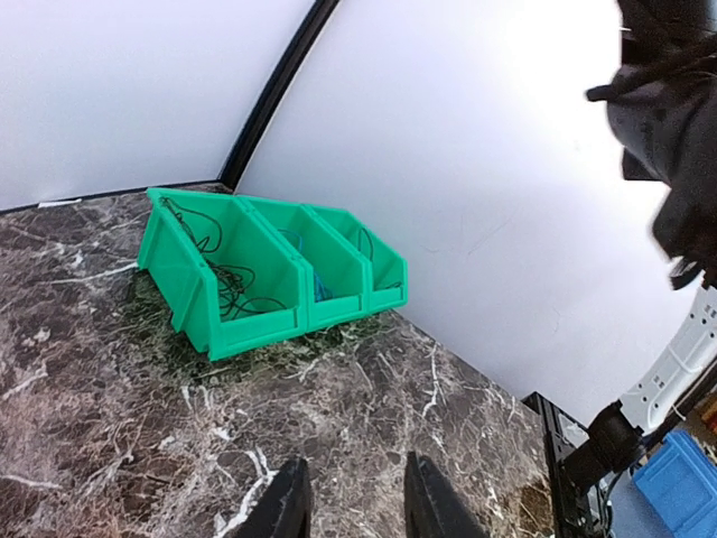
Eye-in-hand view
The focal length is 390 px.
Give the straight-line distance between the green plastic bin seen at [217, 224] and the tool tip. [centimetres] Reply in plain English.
The green plastic bin seen at [217, 224] is located 38.7 cm from the end effector's fingertips.
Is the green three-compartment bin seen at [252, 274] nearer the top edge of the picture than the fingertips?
Yes.
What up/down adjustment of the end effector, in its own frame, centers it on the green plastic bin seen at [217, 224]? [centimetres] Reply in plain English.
The up/down offset of the green plastic bin seen at [217, 224] from the tool axis, in the gripper's frame, is 3.8 cm down.
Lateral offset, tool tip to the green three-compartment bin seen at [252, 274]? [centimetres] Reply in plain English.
Lining my fingers up with the green three-compartment bin seen at [252, 274] takes a sideways move of 11.1 cm left.
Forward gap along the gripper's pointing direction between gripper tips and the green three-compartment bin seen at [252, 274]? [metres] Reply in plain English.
Depth-wise, along the approach, the green three-compartment bin seen at [252, 274] lies in front of the fingers by 0.316 m.
